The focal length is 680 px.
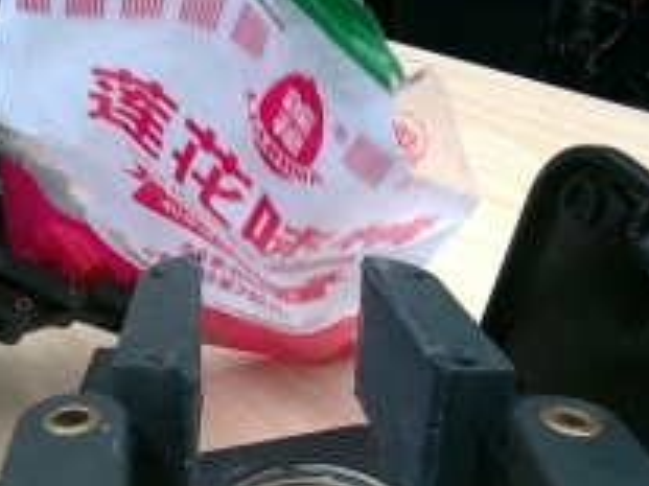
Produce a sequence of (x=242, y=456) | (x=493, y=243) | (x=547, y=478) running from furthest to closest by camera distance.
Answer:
1. (x=493, y=243)
2. (x=242, y=456)
3. (x=547, y=478)

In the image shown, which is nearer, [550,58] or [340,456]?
[340,456]

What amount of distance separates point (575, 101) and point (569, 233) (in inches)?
17.83

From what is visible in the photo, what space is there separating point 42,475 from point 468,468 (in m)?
0.047

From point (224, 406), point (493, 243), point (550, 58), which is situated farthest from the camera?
point (550, 58)

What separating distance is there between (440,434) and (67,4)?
5.73 inches

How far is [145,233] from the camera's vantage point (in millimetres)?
207

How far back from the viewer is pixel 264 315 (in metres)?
0.235

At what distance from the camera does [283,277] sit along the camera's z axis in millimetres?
218

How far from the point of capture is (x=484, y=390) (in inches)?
3.03

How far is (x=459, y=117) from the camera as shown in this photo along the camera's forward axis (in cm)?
53.4

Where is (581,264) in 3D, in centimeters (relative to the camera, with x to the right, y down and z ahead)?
(4.9, 0.4, 13.9)

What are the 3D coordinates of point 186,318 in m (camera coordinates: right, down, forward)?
(-0.017, 0.009, 0.084)

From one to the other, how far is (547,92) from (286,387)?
1.251ft

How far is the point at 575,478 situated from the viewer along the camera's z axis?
6.4cm

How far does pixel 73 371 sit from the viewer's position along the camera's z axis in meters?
0.304

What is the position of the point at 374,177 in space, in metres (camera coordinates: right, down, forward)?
(0.013, -0.018, 0.196)

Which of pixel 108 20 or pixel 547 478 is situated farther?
pixel 108 20

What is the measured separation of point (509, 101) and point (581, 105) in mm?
52

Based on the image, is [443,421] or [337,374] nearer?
[443,421]

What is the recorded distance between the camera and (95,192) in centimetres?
19.8

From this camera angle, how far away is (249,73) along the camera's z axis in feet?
0.589
